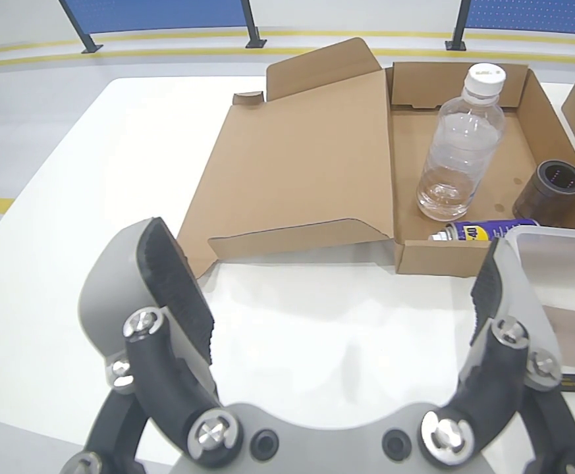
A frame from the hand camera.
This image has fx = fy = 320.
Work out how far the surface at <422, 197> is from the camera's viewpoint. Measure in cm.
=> 35.9 centimetres.
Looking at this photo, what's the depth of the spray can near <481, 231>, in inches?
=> 12.0 inches.
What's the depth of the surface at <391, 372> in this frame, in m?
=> 0.296 metres.
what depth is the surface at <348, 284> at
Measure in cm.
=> 35.1 centimetres.
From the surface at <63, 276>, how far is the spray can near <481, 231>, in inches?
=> 19.8 inches.
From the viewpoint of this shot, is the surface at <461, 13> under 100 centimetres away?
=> No.
